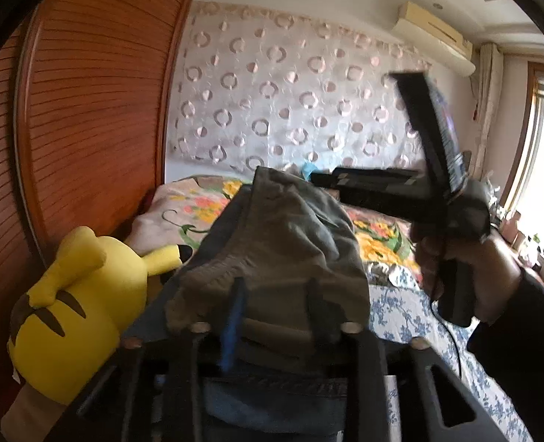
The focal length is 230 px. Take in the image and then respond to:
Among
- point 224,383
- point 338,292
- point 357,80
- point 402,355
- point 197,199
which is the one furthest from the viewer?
point 357,80

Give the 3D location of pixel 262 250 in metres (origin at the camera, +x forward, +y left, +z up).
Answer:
(0.175, 0.007, -0.022)

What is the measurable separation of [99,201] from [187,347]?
672mm

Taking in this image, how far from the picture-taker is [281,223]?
0.611 ft

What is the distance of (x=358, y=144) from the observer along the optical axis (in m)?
1.682

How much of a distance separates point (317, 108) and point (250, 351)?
1.766 m

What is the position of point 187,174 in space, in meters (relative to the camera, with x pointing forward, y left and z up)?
(1.855, 0.730, 0.407)

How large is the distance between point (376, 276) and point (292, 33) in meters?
1.709

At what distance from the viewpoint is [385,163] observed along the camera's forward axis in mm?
1710

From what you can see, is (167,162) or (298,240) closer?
(298,240)

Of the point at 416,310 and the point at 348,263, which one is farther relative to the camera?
the point at 416,310

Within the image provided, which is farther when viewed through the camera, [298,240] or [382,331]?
[382,331]

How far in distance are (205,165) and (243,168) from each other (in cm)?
31.9

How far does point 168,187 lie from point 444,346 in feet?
3.213

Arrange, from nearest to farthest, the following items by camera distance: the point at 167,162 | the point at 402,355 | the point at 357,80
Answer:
the point at 402,355 → the point at 357,80 → the point at 167,162

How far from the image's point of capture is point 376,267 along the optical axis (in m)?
0.736

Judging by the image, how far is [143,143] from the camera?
72.3 cm

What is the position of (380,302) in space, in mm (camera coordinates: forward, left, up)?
(287, -155, -115)

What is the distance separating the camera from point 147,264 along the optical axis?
0.429 metres

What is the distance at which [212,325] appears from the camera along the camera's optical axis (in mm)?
78

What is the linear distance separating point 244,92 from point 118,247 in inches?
61.35

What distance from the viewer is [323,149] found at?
1734 millimetres

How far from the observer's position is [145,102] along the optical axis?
2.107 feet
